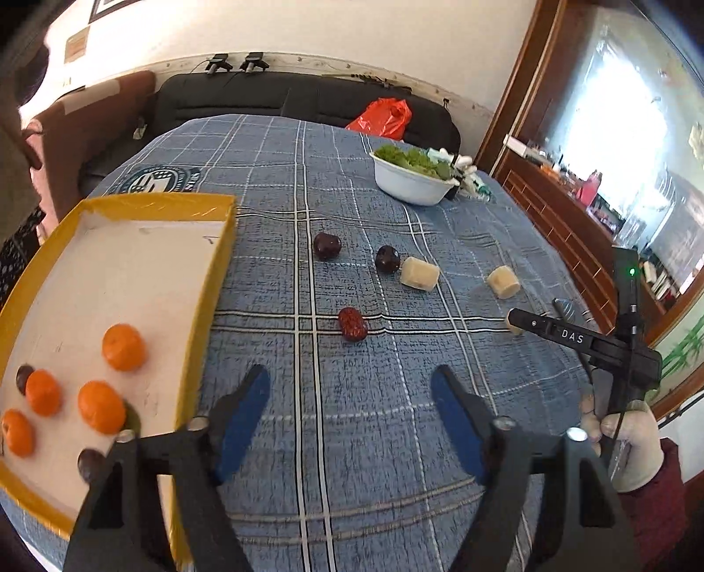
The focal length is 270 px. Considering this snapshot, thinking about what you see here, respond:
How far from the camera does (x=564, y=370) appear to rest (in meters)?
0.25

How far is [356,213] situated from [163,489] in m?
0.36

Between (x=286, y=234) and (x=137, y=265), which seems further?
(x=286, y=234)

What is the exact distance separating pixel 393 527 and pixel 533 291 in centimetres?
35.6

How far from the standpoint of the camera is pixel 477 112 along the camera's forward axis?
1.41 metres

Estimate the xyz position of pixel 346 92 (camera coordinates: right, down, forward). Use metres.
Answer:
(-0.026, -1.109, 1.172)

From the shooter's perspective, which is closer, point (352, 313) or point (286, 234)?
point (352, 313)

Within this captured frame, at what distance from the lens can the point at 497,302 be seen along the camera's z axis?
0.30m

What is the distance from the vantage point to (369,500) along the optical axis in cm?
13.5

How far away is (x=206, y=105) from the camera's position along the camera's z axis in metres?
1.03

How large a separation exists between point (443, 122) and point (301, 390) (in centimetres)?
166.4

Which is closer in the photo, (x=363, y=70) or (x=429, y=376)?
(x=429, y=376)

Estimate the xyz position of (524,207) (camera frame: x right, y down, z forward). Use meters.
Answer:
(0.843, -0.431, 1.070)

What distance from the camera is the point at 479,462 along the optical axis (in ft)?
0.21

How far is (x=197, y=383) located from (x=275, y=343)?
69 mm

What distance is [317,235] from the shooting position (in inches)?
10.77

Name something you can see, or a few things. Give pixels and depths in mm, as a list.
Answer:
- shallow yellow-rimmed cardboard box [207,304]: 174 mm
- wrinkled red date [353,324]: 214 mm
- blue plaid tablecloth [374,440]: 166 mm

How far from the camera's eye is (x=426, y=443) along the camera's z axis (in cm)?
17.1
